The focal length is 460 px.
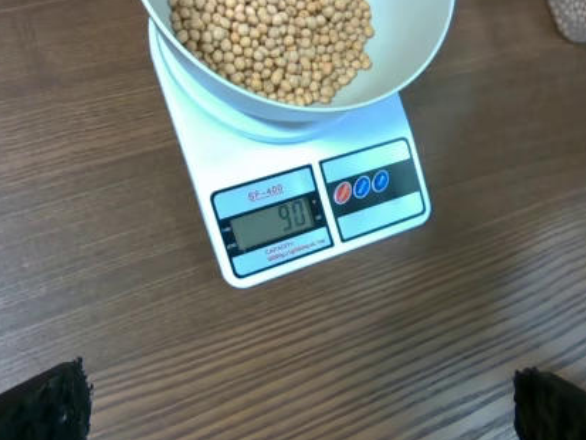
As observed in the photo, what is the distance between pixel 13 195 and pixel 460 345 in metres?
0.310

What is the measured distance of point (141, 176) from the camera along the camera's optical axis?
0.292 meters

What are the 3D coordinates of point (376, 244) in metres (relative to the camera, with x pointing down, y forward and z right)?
(0.018, 0.324, 0.059)

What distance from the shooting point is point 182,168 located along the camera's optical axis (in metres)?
0.298

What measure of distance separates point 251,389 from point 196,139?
16.0 centimetres

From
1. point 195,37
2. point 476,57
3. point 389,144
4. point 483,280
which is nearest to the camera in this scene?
point 195,37

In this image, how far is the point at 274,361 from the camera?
29.7 centimetres

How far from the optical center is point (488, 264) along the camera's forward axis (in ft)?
1.128

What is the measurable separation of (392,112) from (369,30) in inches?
2.19

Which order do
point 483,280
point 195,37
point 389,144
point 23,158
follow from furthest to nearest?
point 483,280 → point 389,144 → point 23,158 → point 195,37

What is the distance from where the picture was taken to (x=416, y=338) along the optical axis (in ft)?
1.058

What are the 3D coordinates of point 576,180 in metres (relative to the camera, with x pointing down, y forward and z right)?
(-0.033, 0.374, 0.238)

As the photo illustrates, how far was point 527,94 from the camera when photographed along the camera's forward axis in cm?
37.2

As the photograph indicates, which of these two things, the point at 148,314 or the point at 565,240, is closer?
the point at 148,314

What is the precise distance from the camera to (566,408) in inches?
3.11

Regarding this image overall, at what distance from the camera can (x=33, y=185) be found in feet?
0.908

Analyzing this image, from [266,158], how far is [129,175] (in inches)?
3.35

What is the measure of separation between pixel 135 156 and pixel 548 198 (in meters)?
0.315

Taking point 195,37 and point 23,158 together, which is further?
point 23,158

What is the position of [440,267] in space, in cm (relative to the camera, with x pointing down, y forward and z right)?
(3.5, 33.4, 10.9)

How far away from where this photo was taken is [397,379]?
1.036ft

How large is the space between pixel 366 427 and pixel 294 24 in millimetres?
263

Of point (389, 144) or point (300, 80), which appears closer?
point (300, 80)
